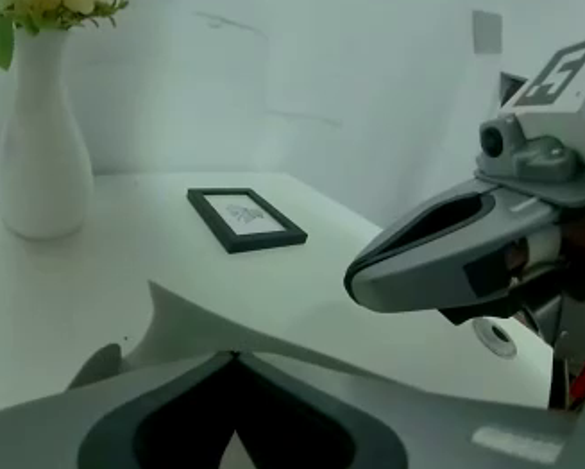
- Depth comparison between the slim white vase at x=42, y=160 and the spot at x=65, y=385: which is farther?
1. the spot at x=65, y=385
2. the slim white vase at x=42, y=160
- 2. the slim white vase at x=42, y=160
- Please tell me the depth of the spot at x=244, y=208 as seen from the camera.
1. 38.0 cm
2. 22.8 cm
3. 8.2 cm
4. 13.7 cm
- 1. 38.0 cm
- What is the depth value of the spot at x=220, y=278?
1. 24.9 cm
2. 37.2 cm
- 1. 24.9 cm
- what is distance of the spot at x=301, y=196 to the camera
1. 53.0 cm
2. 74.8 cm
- 1. 53.0 cm
